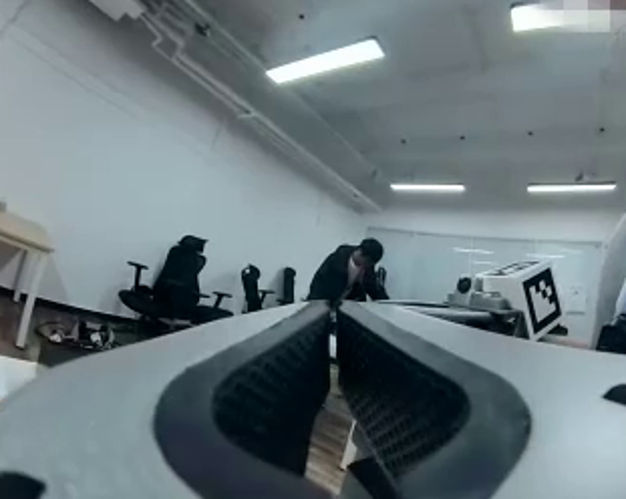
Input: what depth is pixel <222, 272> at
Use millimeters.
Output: 4020 millimeters
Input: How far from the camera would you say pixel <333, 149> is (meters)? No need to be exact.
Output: 5.03 meters
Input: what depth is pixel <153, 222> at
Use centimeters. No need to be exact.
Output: 320 centimeters
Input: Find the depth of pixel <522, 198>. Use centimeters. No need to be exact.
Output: 452 centimeters
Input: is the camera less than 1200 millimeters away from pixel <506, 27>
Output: No
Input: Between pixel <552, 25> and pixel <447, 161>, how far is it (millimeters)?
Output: 4045 millimeters
